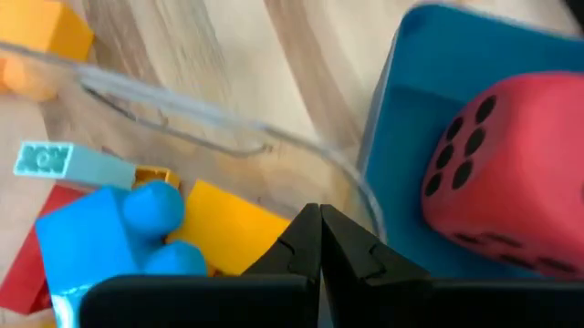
The red die located at (511, 182) is at a depth of 4.8 inches.
The spot at pixel (437, 86) is at a depth of 8.0 inches.
The spot at pixel (36, 295) is at a depth of 5.8 inches.
The spot at pixel (310, 153) is at a depth of 8.1 inches.
The spot at pixel (134, 143) is at a depth of 8.0 inches.
The spot at pixel (192, 251) is at a depth of 5.3 inches.
